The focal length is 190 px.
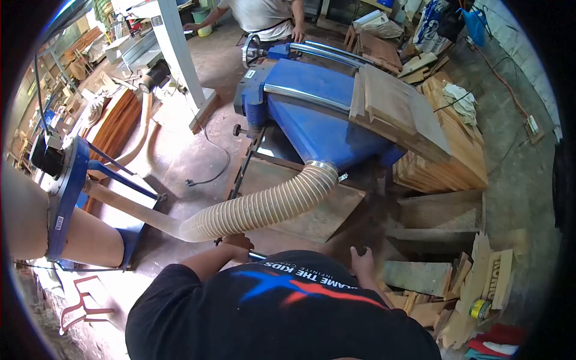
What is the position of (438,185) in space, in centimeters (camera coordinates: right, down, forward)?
(112.0, -0.7, 98.8)

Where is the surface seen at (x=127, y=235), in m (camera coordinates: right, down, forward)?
(-1.404, 0.443, 1.176)

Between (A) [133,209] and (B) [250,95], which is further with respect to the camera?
(A) [133,209]

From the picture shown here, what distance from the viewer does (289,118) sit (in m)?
0.58

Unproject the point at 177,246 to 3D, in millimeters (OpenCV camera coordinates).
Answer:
(-869, 493, 1274)

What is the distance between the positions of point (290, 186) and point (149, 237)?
4.704 ft

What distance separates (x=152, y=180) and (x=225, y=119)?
3.226 feet

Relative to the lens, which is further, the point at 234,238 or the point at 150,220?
the point at 150,220

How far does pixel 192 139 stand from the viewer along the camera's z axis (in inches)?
64.94

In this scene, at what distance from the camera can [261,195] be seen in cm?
52.7

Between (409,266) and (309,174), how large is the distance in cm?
118.5

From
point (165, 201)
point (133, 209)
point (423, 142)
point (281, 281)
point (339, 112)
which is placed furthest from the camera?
point (165, 201)

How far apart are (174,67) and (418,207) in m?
2.29

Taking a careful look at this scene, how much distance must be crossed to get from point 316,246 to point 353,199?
2.469 ft

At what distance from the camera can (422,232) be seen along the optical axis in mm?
1148

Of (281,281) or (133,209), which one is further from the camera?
(133,209)

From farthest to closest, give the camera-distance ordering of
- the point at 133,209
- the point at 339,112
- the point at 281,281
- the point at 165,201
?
the point at 165,201 > the point at 133,209 > the point at 339,112 > the point at 281,281

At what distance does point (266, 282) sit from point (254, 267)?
4.6 centimetres

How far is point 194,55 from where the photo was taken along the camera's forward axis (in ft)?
7.27

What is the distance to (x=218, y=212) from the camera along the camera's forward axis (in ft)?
1.77

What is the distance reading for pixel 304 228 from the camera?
4.366 ft

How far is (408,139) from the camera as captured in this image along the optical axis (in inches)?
17.52

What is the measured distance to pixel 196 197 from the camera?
1489 mm
